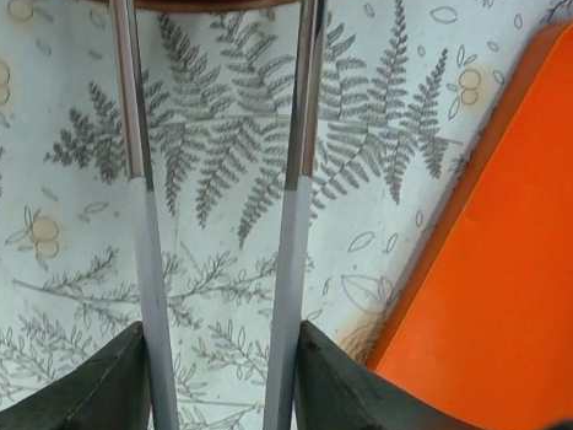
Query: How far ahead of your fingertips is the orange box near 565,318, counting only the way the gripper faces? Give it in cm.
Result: Approximately 5 centimeters
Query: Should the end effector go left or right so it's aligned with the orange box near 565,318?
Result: Right
